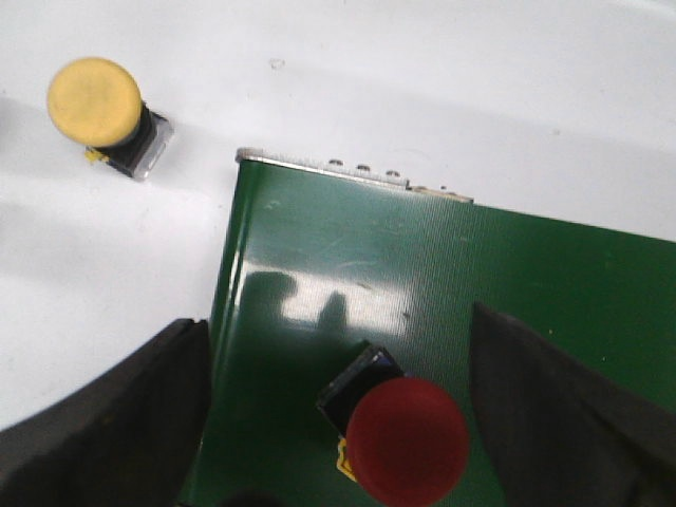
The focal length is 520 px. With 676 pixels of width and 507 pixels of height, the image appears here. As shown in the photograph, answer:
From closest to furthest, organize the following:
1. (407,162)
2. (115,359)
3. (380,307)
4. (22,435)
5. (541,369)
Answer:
(22,435) < (541,369) < (380,307) < (115,359) < (407,162)

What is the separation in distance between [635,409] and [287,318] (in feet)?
0.557

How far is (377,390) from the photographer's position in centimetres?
17.8

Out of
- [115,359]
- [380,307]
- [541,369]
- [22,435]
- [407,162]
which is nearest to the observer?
[22,435]

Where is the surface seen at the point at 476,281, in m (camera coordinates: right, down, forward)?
(0.065, 0.024, 0.245)

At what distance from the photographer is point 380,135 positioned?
12.48 inches

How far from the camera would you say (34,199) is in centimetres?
28.7

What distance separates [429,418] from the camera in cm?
16.9

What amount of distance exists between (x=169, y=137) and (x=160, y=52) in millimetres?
52

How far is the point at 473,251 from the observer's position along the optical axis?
0.246m

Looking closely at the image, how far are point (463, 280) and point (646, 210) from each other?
0.557 feet

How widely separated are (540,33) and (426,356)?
231mm

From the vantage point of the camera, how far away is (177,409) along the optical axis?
100mm

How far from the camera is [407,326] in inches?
9.39

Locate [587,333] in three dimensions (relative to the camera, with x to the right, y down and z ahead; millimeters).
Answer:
(119, 49, 249)

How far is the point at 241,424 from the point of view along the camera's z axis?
224mm

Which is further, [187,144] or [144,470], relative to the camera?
[187,144]

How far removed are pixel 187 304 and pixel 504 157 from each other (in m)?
0.211

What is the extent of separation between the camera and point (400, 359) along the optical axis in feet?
0.777

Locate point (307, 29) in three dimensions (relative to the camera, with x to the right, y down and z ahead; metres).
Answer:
(-0.019, -0.123, 0.319)

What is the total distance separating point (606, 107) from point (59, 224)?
34.1 cm

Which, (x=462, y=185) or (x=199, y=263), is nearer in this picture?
(x=199, y=263)

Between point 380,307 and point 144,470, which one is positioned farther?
point 380,307
